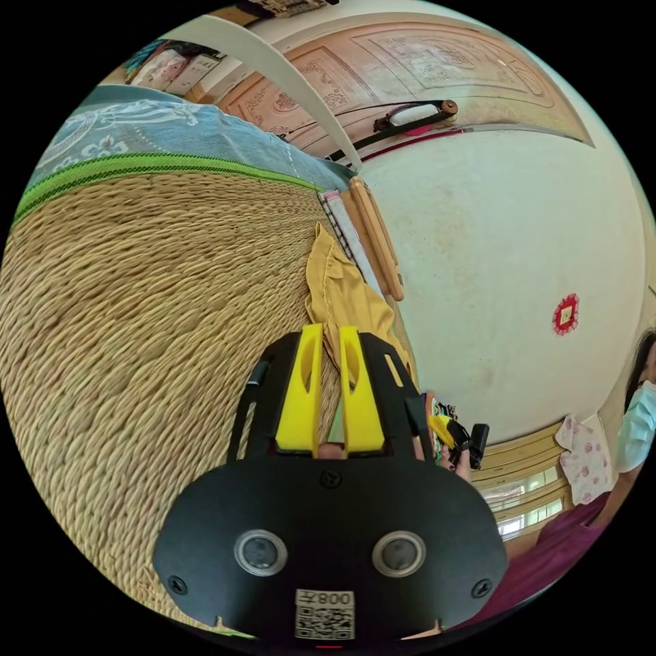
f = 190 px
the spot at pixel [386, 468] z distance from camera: 4.8cm
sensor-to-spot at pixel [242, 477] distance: 4.5cm
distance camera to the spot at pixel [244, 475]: 4.5cm
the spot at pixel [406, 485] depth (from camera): 4.3cm
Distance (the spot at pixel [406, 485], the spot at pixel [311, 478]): 2.9cm
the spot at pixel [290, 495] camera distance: 4.2cm
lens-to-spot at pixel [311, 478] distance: 4.6cm
